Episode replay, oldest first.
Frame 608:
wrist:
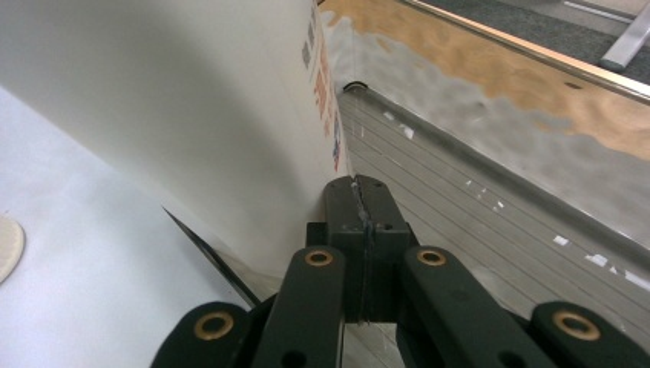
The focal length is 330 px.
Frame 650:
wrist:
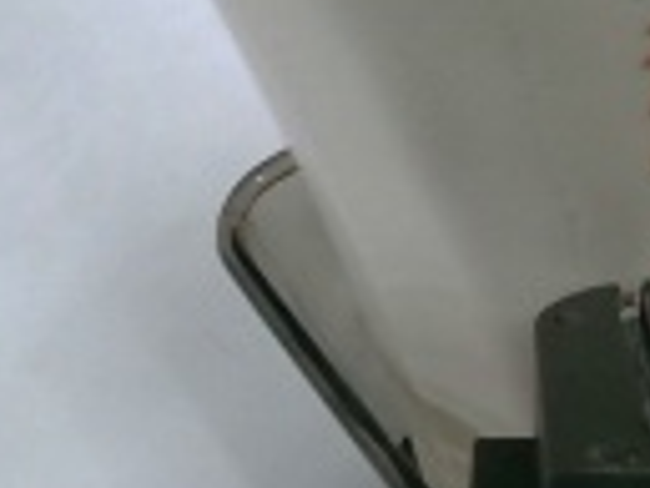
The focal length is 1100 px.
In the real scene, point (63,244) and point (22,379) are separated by 3 cm, point to point.
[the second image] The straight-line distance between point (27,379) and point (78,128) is 7 cm.
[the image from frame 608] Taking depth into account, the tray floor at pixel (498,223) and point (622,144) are 6 cm apart.
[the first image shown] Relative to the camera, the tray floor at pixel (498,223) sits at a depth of 18 cm.
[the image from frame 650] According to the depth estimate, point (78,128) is 28 cm from the camera.
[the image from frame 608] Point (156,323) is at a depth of 18 cm.
